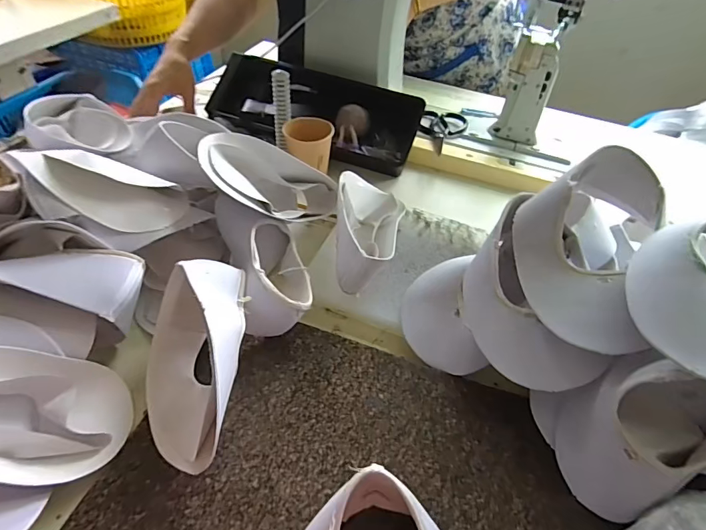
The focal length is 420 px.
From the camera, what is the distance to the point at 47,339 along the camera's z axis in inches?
15.57

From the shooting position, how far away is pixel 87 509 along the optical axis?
1.139 feet

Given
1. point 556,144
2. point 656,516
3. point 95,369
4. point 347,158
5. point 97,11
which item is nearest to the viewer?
point 656,516

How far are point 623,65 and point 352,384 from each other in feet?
5.606

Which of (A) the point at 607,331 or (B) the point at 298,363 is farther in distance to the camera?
(B) the point at 298,363

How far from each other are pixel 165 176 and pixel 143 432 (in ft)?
0.871

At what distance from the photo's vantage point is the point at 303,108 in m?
0.765

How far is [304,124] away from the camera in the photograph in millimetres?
609

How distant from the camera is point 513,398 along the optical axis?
1.355ft

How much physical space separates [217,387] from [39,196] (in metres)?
0.248

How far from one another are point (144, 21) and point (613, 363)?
1464mm

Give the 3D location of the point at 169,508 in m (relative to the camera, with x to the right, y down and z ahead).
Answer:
(-0.148, 0.198, 0.349)

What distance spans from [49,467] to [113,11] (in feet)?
3.726

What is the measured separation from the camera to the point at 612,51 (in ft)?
4.846

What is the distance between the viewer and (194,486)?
35.9 cm

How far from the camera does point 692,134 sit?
0.965 meters

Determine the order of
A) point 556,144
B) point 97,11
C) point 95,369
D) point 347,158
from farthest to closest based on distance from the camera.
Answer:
point 97,11 > point 556,144 > point 347,158 > point 95,369

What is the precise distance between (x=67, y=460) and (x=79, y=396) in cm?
5.2

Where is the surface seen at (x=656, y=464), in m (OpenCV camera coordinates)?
(0.242, 0.158, 0.319)

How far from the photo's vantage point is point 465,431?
39.3 cm

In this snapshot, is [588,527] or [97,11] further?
[97,11]

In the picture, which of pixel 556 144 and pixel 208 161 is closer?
pixel 208 161

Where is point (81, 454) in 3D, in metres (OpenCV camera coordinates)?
(-0.235, 0.164, 0.376)
